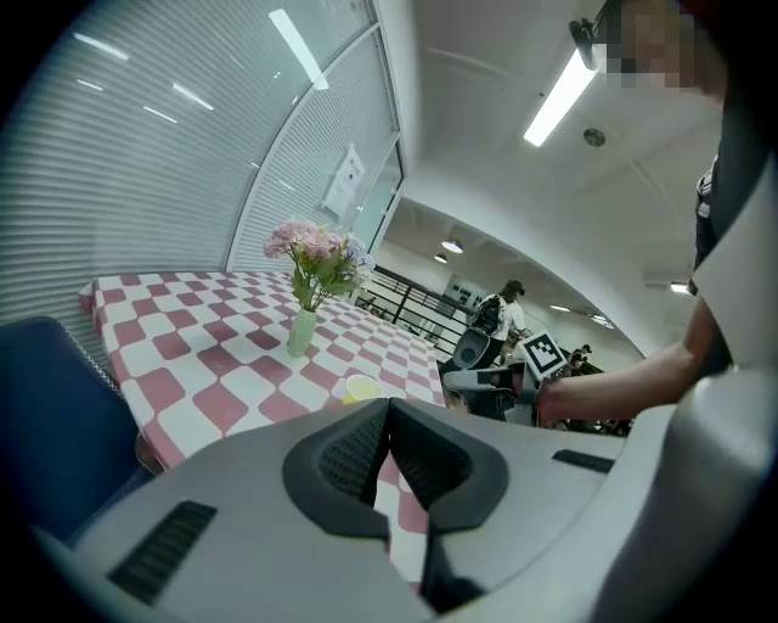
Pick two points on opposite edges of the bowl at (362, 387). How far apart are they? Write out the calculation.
Physical span ≈ 7.0 cm
Opposite edges: (345, 389), (381, 389)
Span in the image = 381 - 345 = 36 px
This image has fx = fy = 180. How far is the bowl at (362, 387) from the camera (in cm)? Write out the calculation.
Depth = focal length × physical span / span in the image = 180 × 7.0 / 36 = 35.0 cm
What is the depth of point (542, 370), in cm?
21.9
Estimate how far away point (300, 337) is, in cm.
42.6
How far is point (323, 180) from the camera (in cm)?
102.5
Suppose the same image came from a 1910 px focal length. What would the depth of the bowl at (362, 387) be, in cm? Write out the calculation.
Depth = focal length × physical span / span in the image = 1910 × 7.0 / 36 = 371.4 cm
